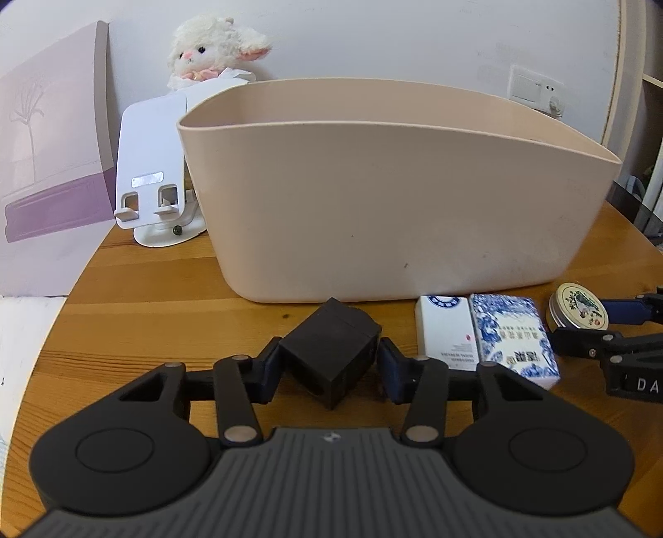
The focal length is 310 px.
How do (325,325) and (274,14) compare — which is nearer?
(325,325)

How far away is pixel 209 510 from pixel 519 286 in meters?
0.230

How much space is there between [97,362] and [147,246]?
128 millimetres

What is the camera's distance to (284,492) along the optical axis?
0.043 m

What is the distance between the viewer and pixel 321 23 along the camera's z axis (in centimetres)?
40.2

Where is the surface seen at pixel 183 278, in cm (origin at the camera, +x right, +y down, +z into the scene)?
(-11.5, 0.7, 21.9)

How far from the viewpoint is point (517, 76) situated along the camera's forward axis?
0.470 m

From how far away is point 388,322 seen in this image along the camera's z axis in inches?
7.48

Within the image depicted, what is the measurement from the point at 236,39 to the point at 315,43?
0.486 ft

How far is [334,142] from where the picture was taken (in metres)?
0.114

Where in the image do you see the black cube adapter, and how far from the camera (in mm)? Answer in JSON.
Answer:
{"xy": [332, 349], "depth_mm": 130}

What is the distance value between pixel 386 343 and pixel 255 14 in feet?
1.785

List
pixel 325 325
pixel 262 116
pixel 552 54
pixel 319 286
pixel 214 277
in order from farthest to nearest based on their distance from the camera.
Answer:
pixel 552 54
pixel 262 116
pixel 214 277
pixel 319 286
pixel 325 325

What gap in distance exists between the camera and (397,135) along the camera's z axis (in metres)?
0.112

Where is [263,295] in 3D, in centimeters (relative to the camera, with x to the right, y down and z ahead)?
(-4.2, 1.6, 18.4)

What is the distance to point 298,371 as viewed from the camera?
134mm

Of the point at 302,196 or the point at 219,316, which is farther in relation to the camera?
the point at 219,316

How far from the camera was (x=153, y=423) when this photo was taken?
57mm
